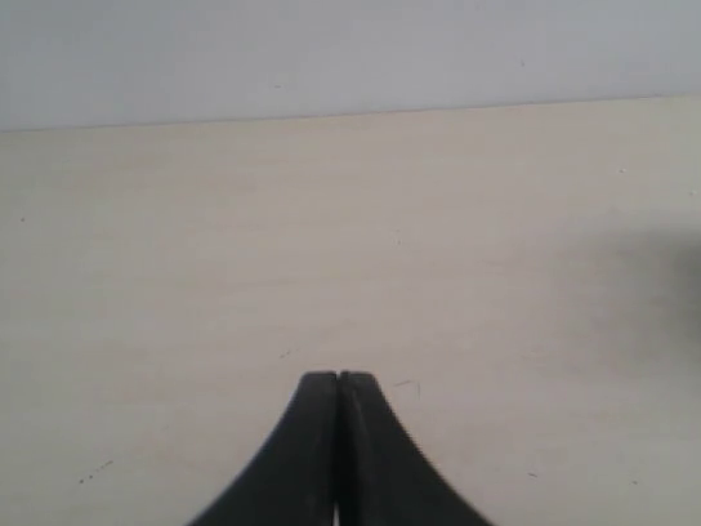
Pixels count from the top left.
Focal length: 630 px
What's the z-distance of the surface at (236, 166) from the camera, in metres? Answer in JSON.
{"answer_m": 0.569}
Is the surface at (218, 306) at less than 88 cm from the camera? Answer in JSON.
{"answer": true}
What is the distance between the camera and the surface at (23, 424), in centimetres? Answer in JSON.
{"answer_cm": 34.1}
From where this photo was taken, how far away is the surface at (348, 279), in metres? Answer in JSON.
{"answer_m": 0.433}
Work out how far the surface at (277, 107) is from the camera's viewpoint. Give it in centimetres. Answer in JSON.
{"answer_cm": 64.2}
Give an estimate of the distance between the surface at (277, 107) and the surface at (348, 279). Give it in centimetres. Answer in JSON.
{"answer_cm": 27.8}
